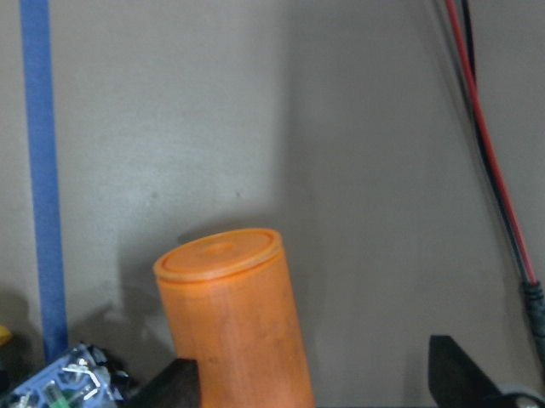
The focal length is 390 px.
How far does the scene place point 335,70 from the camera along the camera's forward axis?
158 mm

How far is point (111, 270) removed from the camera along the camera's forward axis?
168mm

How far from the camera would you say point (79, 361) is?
6.32 inches

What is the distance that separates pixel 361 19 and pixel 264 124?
56 mm

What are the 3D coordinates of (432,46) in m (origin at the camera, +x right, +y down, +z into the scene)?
(0.063, -0.064, 0.159)

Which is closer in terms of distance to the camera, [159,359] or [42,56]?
[42,56]

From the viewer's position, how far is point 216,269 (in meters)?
0.132

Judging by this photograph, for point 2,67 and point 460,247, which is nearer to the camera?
point 2,67

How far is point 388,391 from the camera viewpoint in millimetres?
184

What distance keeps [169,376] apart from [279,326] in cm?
4.0

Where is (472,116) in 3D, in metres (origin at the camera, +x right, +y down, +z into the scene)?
(0.083, -0.037, 0.166)

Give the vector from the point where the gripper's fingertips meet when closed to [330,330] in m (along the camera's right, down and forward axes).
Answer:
(0.013, -0.001, 0.016)

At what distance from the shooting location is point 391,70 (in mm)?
160

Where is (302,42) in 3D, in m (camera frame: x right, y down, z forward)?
(0.010, -0.064, 0.156)

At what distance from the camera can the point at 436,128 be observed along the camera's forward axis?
165 millimetres

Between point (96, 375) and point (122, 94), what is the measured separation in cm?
11.5

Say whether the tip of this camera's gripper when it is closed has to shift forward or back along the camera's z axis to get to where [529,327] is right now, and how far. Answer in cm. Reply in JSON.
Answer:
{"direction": "forward", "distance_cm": 2.3}

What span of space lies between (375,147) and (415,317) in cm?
8.0

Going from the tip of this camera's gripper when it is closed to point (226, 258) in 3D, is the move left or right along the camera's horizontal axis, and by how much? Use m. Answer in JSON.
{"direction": "left", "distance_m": 0.029}

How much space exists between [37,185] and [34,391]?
8.1 cm

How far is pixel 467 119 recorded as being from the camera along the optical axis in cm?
16.6

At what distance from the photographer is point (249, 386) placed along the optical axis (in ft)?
0.446

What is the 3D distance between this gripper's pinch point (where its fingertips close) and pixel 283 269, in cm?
3.8

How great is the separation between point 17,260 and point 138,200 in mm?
55
